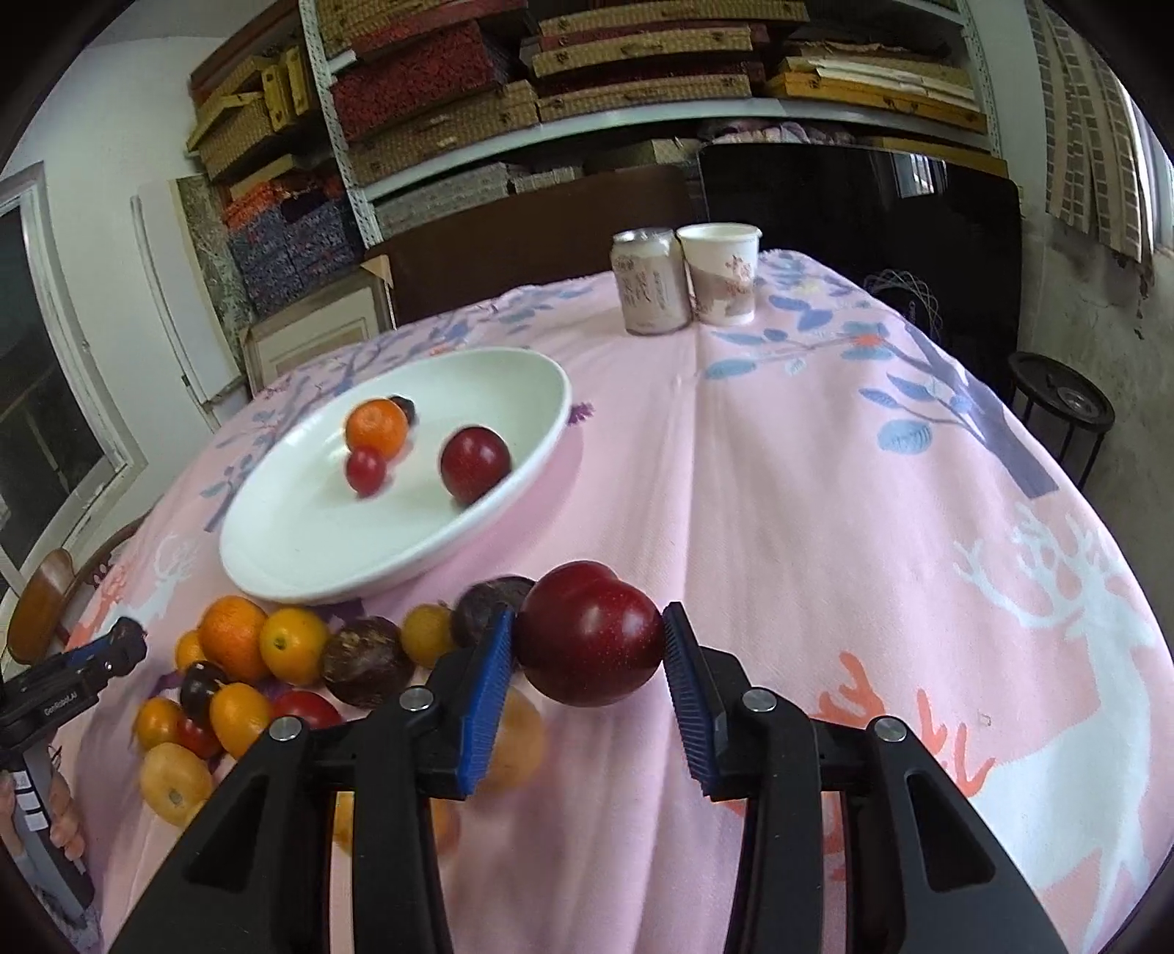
farther item, the white oval plate vs the drink can: drink can
the red plum real width (mm): 39
the red plum range from camera (mm): 105
the paper cup-the deer-print cloth closer to camera: deer-print cloth
